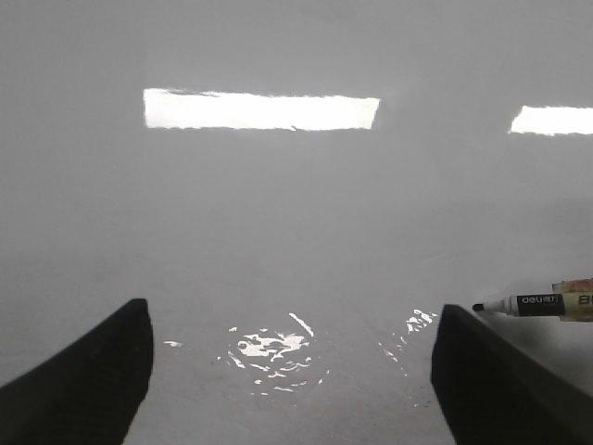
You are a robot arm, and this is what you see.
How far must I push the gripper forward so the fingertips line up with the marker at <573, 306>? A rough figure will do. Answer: Approx. 13cm
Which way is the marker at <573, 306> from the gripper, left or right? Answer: Right
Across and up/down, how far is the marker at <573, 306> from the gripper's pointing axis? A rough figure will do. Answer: Right by 16cm and down by 8cm
